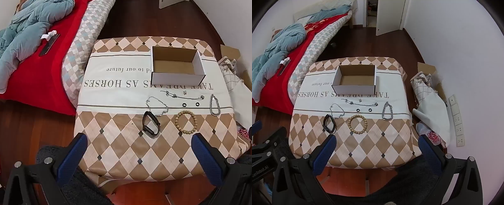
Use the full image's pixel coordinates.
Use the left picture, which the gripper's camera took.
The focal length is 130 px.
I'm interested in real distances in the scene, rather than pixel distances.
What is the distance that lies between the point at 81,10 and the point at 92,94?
665 mm

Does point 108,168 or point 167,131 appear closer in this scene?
point 108,168

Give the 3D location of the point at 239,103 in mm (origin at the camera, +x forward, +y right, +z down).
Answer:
(581, 737, 20)

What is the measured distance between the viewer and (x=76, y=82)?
0.514 metres

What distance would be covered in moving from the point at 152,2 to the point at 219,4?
1.109 m

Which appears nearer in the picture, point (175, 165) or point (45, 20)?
point (175, 165)

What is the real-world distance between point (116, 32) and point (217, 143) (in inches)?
53.88

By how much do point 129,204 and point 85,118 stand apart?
654 mm

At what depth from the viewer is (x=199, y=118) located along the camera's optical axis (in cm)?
36.1

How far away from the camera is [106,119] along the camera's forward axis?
0.399m

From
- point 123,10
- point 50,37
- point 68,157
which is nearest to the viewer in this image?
point 68,157

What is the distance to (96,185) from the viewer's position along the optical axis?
13.18 inches

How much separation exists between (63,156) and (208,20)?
192.8cm

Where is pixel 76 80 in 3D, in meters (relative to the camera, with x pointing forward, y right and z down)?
(0.513, -0.213, -0.092)

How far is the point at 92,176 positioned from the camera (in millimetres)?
340

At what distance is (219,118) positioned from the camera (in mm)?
349

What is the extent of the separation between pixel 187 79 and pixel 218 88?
158mm

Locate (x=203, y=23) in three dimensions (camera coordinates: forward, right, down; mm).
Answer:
(1240, 1023, -1068)

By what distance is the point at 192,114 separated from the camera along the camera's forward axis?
366 mm

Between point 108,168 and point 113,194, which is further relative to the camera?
point 113,194

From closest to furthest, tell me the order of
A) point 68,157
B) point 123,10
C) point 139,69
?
point 68,157 < point 139,69 < point 123,10

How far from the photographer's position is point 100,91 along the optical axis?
1.453 ft

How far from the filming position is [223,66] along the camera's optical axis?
0.704 metres
